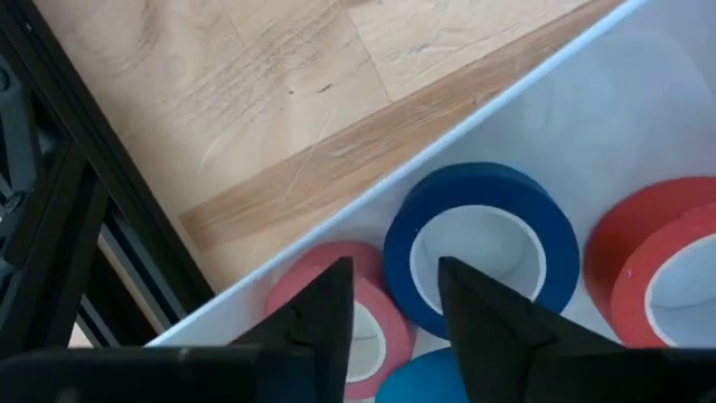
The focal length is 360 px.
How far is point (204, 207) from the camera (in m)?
0.188
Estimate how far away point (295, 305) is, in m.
0.073
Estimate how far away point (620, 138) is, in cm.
11.8
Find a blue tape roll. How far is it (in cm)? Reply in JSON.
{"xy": [481, 184], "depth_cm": 11.1}
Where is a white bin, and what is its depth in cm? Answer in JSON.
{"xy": [600, 124], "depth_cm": 11.8}
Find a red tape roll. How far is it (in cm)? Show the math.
Location: (644, 218)
Opposite edges: (615, 329), (665, 182)
Size in pixels = √((665 − 615)² + (329 − 182)²) = 155 px
True size ≈ 5.1 cm
Distance from the camera = focal length × true size / size in pixels = 360 × 5.1 / 155 = 11.8 cm
